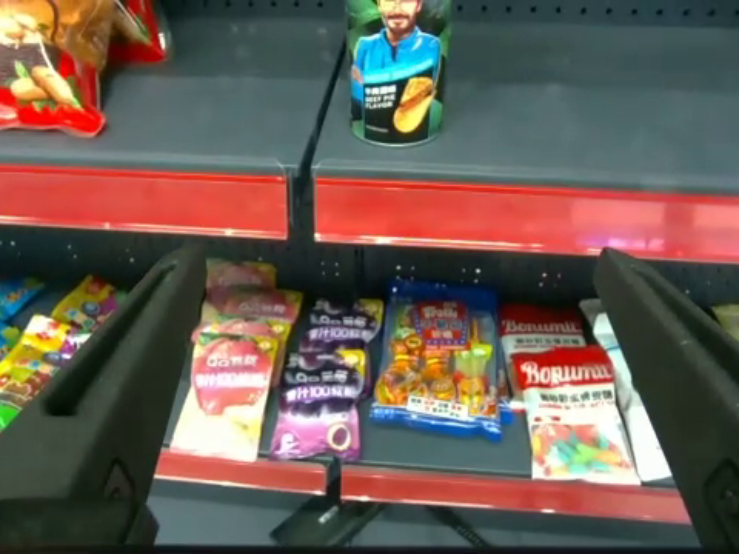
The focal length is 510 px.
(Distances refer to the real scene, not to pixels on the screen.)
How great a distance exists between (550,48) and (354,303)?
427 mm

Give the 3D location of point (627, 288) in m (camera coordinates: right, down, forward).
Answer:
(0.059, 0.003, 0.116)

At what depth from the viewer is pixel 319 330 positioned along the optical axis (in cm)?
72.8

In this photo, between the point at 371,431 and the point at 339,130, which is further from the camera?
the point at 371,431

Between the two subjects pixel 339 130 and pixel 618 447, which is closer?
pixel 339 130

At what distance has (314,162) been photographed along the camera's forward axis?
1.074 feet

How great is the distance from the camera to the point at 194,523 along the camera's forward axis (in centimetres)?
90.1

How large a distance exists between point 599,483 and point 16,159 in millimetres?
656

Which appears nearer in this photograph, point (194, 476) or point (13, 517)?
point (13, 517)

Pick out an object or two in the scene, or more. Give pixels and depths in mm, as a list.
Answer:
- sweet packets [436, 362]: 667 mm

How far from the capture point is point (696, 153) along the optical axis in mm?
332

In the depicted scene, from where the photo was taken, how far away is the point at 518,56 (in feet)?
1.520

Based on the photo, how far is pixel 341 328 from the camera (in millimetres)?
727

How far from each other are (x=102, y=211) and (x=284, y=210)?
12.6cm

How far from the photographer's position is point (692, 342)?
3.72 inches

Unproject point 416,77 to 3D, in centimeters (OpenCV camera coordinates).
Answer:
(2.9, -12.2, 31.1)

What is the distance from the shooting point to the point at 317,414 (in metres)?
0.634

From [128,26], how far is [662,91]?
0.456 metres
